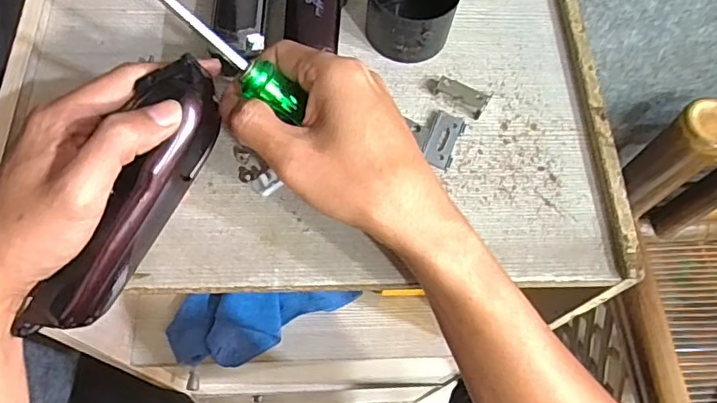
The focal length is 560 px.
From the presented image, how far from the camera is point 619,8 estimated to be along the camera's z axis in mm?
594

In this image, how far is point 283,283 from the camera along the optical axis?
1.092 ft

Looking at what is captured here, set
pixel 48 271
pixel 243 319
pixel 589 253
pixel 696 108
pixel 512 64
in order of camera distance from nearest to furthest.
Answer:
pixel 48 271 → pixel 589 253 → pixel 512 64 → pixel 243 319 → pixel 696 108

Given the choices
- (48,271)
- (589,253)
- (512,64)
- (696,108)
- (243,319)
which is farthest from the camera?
(696,108)

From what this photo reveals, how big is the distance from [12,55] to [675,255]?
0.99 metres

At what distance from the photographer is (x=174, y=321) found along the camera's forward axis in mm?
579

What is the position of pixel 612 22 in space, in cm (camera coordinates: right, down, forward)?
(27.7, -19.5, 61.3)

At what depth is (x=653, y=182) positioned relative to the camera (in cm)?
77.0

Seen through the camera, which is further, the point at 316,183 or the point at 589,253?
the point at 589,253

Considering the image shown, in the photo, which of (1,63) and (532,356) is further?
(1,63)

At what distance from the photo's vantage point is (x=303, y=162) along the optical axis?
0.913 feet

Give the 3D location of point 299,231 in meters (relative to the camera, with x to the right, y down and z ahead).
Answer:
(-0.036, 0.018, 0.345)

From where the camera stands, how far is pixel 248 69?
0.974ft

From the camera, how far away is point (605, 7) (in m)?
0.59

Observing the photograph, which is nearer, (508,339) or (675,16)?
(508,339)

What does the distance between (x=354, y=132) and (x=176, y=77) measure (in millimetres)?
105

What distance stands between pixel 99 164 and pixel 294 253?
0.399 ft

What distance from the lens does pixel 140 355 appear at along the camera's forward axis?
570 mm

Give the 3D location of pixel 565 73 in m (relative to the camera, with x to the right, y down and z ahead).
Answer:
(0.148, -0.091, 0.401)

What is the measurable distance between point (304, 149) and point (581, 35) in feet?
0.80

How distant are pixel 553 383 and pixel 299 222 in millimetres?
170

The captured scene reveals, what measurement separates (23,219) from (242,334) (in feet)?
1.10

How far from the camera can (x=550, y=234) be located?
0.35 meters
